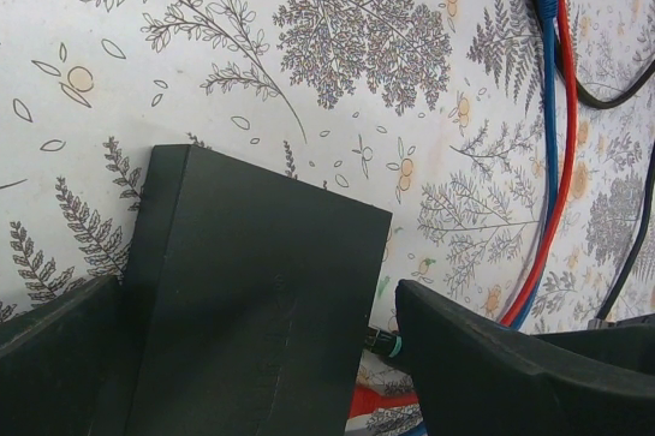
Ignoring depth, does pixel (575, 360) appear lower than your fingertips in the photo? yes
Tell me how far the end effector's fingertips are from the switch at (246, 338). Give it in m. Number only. 0.019
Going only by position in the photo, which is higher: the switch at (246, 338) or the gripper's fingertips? the gripper's fingertips
